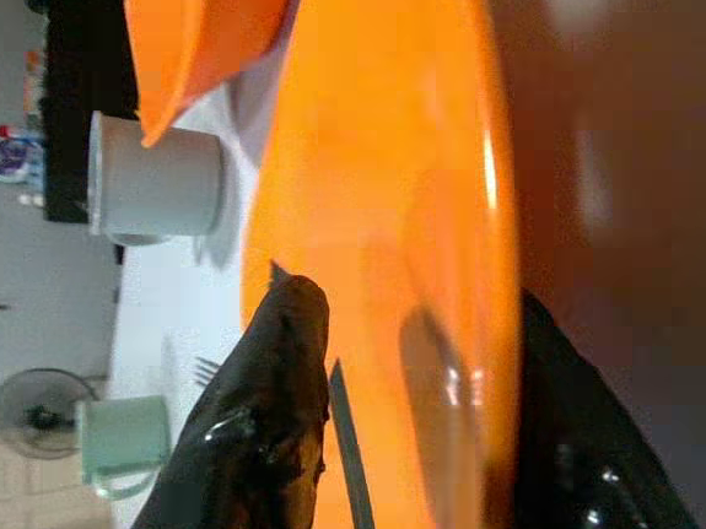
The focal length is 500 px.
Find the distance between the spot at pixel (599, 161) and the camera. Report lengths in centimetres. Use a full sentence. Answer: The range from the camera to the spot at pixel (599, 161) is 10 centimetres.
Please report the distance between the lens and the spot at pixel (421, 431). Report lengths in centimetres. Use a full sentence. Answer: The range from the camera to the spot at pixel (421, 431) is 11 centimetres.
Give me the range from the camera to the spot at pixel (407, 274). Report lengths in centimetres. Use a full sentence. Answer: The distance from the camera to the spot at pixel (407, 274) is 12 centimetres.
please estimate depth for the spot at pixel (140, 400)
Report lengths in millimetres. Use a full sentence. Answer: The camera is separated from the spot at pixel (140, 400) by 518 millimetres.
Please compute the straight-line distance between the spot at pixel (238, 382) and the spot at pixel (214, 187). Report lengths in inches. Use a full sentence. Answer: The actual distance between the spot at pixel (238, 382) and the spot at pixel (214, 187) is close to 12 inches.
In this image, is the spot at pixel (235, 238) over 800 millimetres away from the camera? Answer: no
